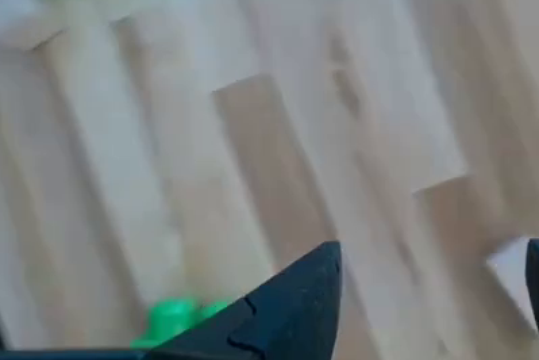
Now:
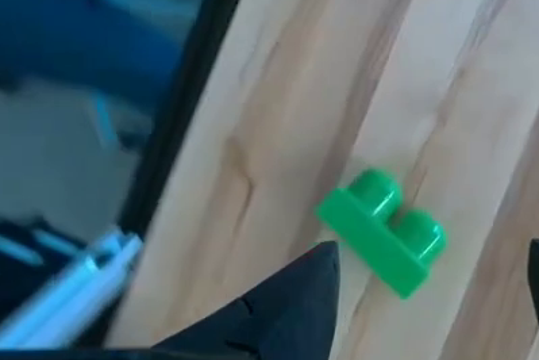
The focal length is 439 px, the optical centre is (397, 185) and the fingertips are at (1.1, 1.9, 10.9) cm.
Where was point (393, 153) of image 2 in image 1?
[169, 278]
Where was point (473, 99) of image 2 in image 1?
[189, 198]
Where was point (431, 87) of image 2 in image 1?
[154, 211]
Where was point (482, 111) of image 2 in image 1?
[202, 201]
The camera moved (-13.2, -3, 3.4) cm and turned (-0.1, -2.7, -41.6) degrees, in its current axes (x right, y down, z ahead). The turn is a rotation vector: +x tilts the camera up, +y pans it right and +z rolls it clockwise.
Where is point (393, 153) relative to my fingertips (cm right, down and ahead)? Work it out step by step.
Same point in image 1: (169, 278)
Lens distortion: small
Without the rotation = (169, 278) rotated by (0.1, 2.7, 41.6) degrees = (189, 112)
Shift in x = 189 - 393 = -204 px
Pixels from centre = 189 - 397 = -208 px
Depth = (focal length * move right - pixels from centre * move ahead) / shift = (439 * (-13.2) - (-208) * 3.4) / (-204) = (-5794.8 - (-707.2)) / (-204) = -5087.6 / (-204) = 24.9 cm
Right of the camera = (x - centre x) * depth / focal length = (393 - 397) * 24.9 / 439 = -0.2 cm
Down from the camera = (y - centre y) * depth / focal length = (153 - 185) * 24.9 / 439 = -1.8 cm
From the fingertips = (right, down, depth) - fingertips = (-0.2, -1.8, 24.9) - (1.1, 1.9, 10.9) = (-1.3, -3.7, 14.0) cm
Is that point where the fingertips would close? no
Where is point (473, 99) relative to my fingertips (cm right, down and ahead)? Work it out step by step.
Same point in image 1: (189, 198)
Lens distortion: small
Without the rotation = (189, 198) rotated by (0.1, 2.7, 41.6) degrees = (255, 65)
Shift in x = 255 - 473 = -218 px
Pixels from centre = 255 - 397 = -142 px
Depth = (focal length * move right - pixels from centre * move ahead) / shift = (439 * (-13.2) - (-142) * 3.4) / (-218) = (-5794.8 - (-482.8)) / (-218) = -5312 / (-218) = 24.4 cm
Right of the camera = (x - centre x) * depth / focal length = (473 - 397) * 24.4 / 439 = 4.2 cm
Down from the camera = (y - centre y) * depth / focal length = (99 - 185) * 24.4 / 439 = -4.8 cm
From the fingertips = (right, down, depth) - fingertips = (4.2, -4.8, 24.4) - (1.1, 1.9, 10.9) = (3.1, -6.7, 13.5) cm
Is that point where the fingertips would close? no
